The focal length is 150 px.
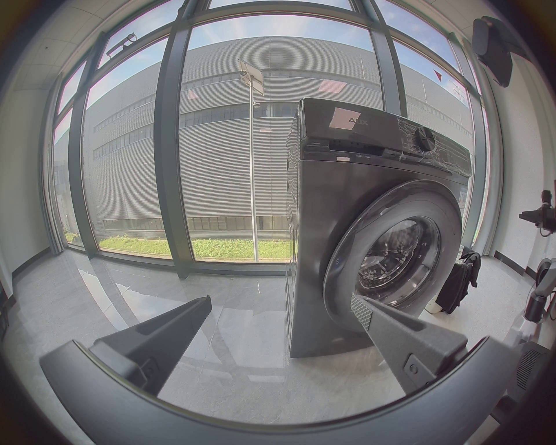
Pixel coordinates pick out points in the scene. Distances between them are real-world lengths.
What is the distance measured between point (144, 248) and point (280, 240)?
3.999 ft

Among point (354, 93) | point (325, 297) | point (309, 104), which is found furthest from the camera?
point (354, 93)

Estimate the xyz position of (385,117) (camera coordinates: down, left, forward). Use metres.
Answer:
(-0.218, -0.223, 0.229)

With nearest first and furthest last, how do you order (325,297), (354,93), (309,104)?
(309,104) < (325,297) < (354,93)

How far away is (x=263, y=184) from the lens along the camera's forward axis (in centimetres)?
92.4

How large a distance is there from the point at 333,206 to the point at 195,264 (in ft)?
3.740

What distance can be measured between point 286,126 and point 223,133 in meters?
0.388

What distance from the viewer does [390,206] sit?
259 millimetres

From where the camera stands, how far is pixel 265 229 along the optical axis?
3.327ft

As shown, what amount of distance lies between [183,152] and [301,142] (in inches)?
37.61

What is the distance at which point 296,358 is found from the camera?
482 mm

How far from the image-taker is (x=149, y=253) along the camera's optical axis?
1090 millimetres

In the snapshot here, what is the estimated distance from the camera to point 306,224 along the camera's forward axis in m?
0.302

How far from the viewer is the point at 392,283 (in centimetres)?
44.1

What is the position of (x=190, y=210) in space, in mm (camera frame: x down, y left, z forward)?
(-80, 611, 972)

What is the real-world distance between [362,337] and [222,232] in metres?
0.989

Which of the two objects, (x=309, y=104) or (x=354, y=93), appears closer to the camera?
(x=309, y=104)

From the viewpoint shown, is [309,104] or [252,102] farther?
[252,102]

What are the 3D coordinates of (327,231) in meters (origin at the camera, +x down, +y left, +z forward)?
(0.020, -0.103, 0.306)

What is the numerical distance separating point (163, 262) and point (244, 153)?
3.594 ft

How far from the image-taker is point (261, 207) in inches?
38.12

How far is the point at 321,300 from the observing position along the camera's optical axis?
364 millimetres

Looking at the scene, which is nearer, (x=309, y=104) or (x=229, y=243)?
(x=309, y=104)
